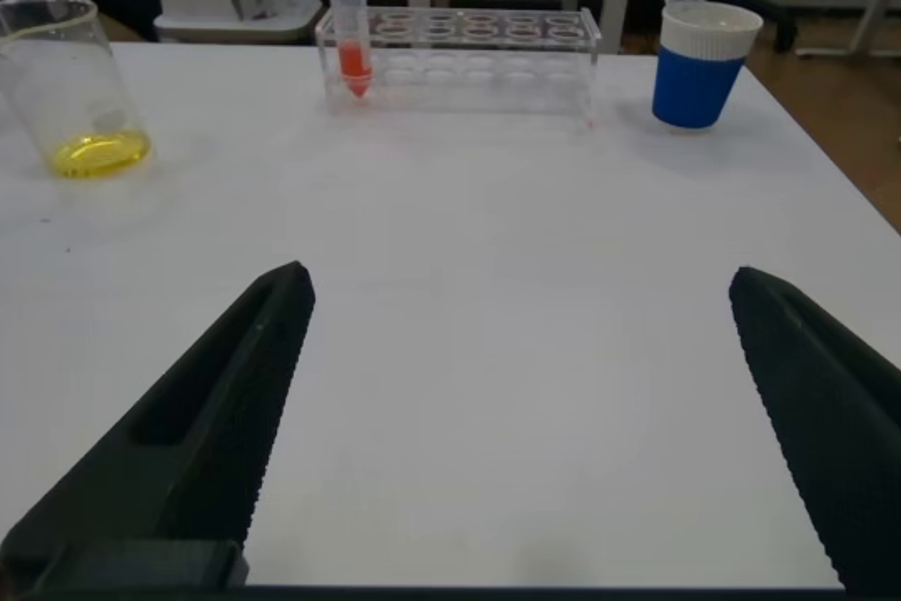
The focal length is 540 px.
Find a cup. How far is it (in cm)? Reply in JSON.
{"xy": [709, 30], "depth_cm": 41.1}
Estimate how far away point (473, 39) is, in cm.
47.0
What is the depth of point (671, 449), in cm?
25.5
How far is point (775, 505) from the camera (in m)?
0.236
